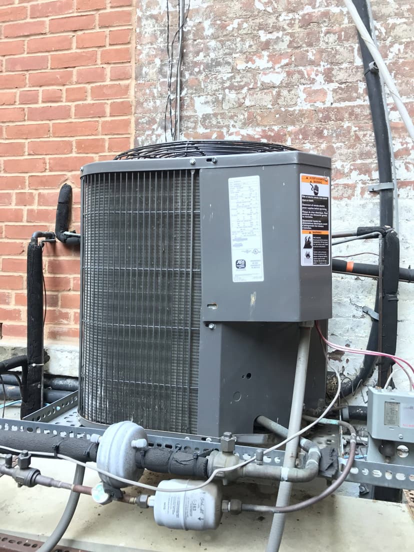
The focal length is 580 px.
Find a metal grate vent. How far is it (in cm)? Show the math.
Position in the image: (141, 299)
Endpoints: (141, 173), (141, 423)
Apparent span = 423 - 173 = 250 px
True span ≈ 68.9 cm
Depth = focal length × true span / apparent span = 580 × 68.9 / 250 = 159.8 cm
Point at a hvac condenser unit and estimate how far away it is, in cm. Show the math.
Position in the image: (202, 284)
Endpoints: (160, 430), (242, 143)
Apparent span = √((242 - 160)² + (430 - 143)²) = 298 px
True span ≈ 80.8 cm
Depth = focal length × true span / apparent span = 580 × 80.8 / 298 = 157.3 cm
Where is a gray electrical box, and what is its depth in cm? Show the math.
Position in the image: (266, 239)
Endpoints: (261, 320), (271, 154)
Apparent span = √((271 - 261)² + (320 - 154)²) = 166 px
True span ≈ 43.2 cm
Depth = focal length × true span / apparent span = 580 × 43.2 / 166 = 150.9 cm
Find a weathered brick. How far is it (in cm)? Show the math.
Position in the image: (75, 128)
Endpoints: (52, 129), (98, 127)
Apparent span = √((98 - 52)² + (129 - 127)²) = 46 px
True span ≈ 19.2 cm
Depth = focal length × true span / apparent span = 580 × 19.2 / 46 = 242.1 cm
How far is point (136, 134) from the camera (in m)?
2.344
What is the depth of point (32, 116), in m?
2.443
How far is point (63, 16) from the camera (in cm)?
239.3
